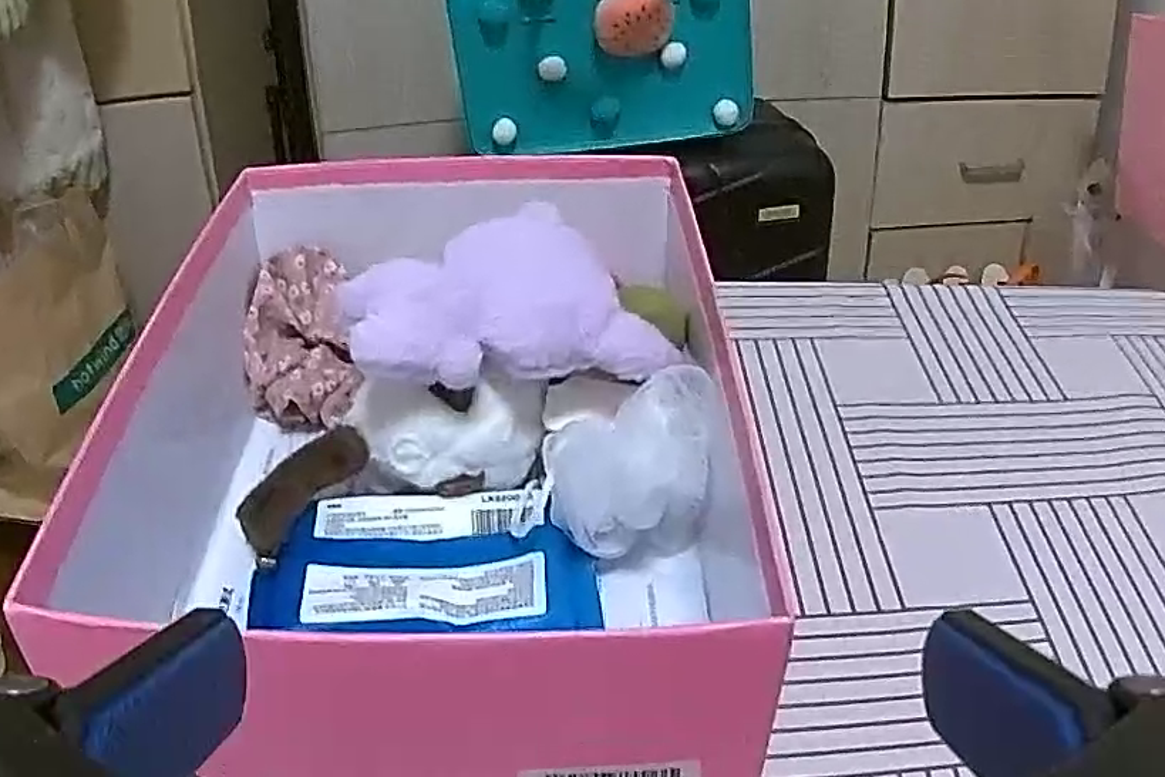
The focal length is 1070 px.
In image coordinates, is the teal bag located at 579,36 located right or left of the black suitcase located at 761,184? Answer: left
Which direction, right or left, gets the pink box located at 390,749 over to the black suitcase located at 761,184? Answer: right
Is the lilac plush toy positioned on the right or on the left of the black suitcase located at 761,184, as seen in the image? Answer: left
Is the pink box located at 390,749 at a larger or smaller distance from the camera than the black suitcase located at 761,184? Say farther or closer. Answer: closer
